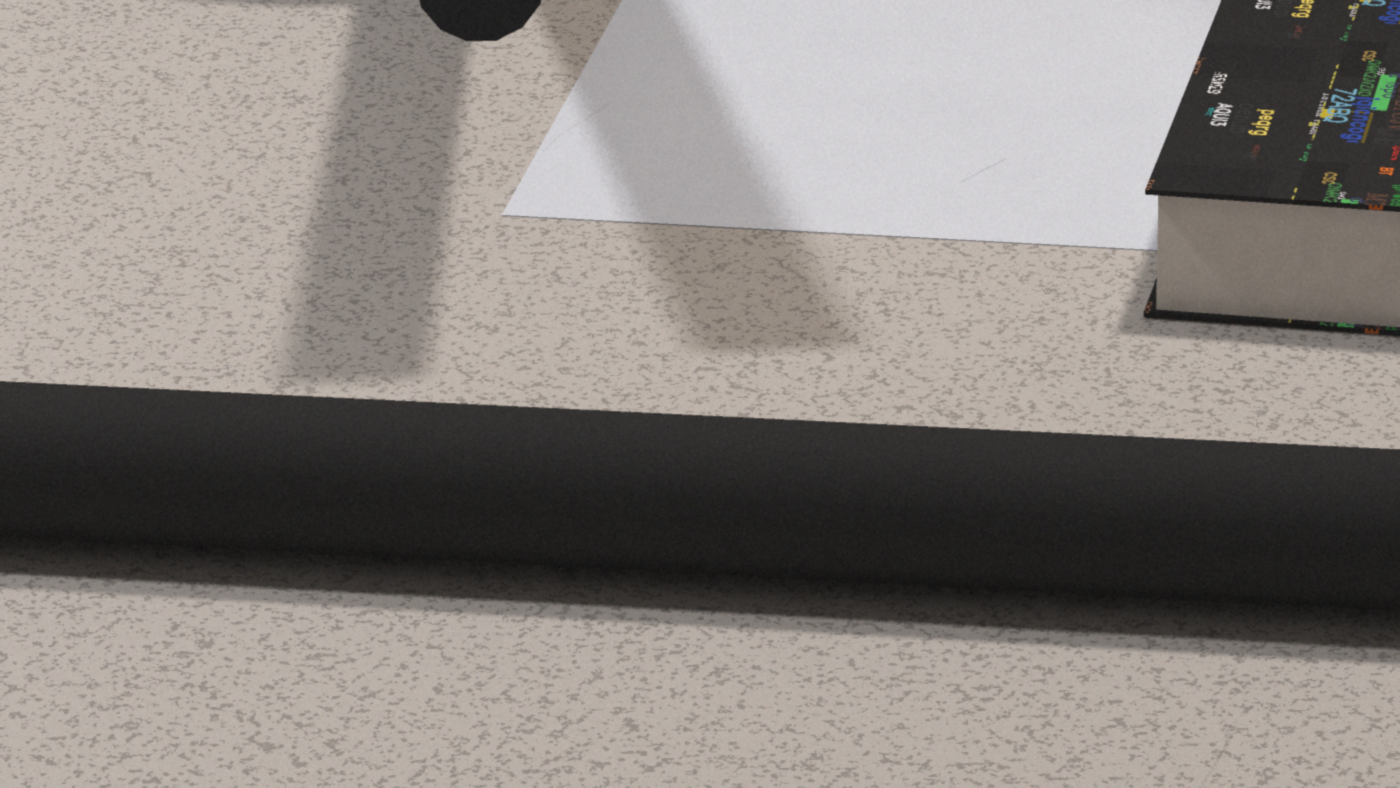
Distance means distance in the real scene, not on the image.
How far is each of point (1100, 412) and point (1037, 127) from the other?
125 millimetres

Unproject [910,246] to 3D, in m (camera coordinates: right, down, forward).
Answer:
(0.037, -0.026, 0.961)

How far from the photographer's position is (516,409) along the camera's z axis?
0.842 metres

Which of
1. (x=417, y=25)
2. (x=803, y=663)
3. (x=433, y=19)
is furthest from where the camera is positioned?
(x=417, y=25)

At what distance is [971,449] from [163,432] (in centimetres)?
12.5

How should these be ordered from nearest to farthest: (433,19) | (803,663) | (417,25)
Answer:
(803,663) → (433,19) → (417,25)

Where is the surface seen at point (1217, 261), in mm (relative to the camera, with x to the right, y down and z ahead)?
(88, -23, 925)

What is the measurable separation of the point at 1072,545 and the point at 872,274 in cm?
13.9

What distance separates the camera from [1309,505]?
81.5 centimetres

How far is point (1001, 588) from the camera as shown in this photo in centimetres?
83.1

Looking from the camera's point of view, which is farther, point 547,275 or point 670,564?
point 547,275

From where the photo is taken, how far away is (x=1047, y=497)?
2.693 ft

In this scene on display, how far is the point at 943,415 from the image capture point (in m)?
0.897

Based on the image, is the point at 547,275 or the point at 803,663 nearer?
the point at 803,663

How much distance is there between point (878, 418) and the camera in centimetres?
89.6

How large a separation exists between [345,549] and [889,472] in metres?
0.087

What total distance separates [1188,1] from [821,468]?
0.269 metres

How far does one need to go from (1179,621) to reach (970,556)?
0.034 meters

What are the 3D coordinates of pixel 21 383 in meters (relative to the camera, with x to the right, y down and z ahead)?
(-0.107, -0.002, 0.854)

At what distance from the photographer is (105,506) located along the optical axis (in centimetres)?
84.5

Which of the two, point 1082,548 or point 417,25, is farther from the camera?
point 417,25

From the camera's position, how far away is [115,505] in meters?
0.844

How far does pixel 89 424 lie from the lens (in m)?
0.845
